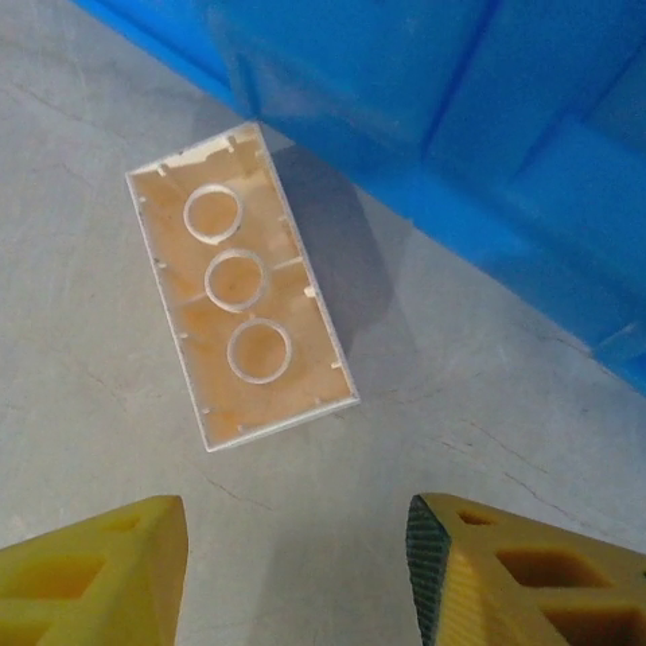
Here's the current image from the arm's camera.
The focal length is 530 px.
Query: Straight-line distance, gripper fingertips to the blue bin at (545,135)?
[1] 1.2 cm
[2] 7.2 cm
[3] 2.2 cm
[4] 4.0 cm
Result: 2
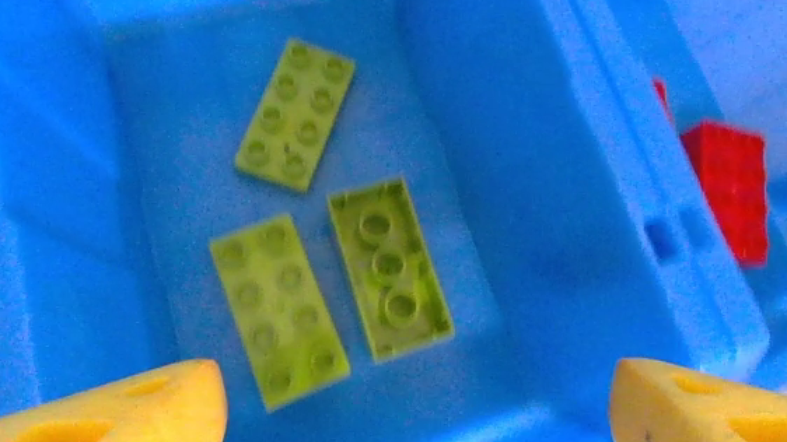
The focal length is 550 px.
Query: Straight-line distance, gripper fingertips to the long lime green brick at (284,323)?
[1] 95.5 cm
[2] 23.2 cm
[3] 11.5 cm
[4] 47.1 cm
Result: 3
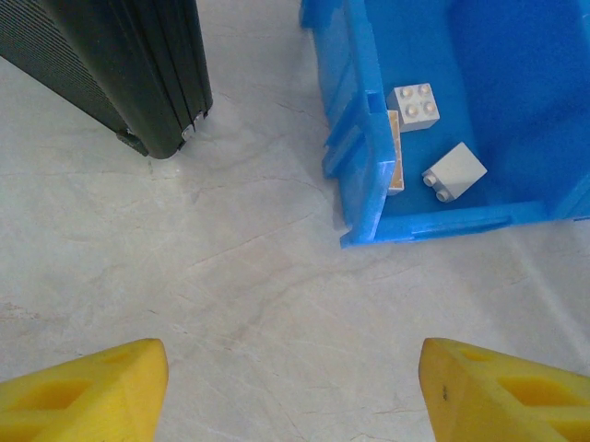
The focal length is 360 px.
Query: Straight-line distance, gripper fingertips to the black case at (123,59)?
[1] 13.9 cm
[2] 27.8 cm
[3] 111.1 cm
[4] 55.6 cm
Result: 1
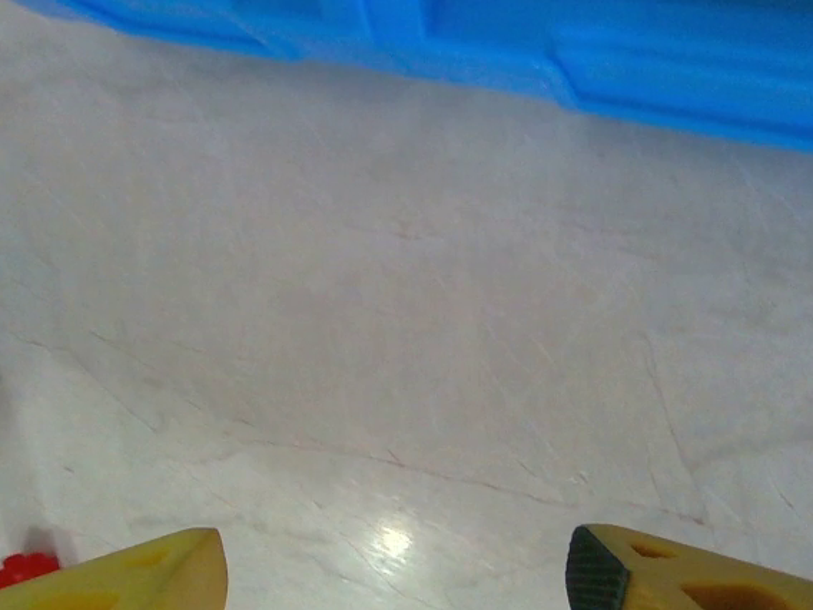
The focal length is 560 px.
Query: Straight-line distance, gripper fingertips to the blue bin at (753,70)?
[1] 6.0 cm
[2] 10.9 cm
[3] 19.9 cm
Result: 2
